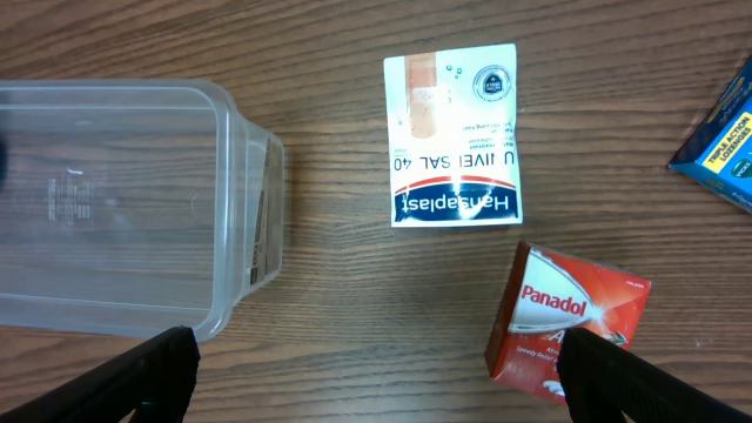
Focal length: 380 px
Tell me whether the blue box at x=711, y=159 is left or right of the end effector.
Right.

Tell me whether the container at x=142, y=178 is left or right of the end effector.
Left.

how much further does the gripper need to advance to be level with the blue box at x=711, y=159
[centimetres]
13.3 centimetres from the fingertips.

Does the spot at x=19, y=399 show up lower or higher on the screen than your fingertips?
The spot at x=19, y=399 is lower in the picture.

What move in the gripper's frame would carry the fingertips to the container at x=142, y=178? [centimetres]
Move 18.8 centimetres to the left, 3.3 centimetres down and 21.7 centimetres forward.

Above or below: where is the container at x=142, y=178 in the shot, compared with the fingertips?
In the shot, the container at x=142, y=178 is above the fingertips.

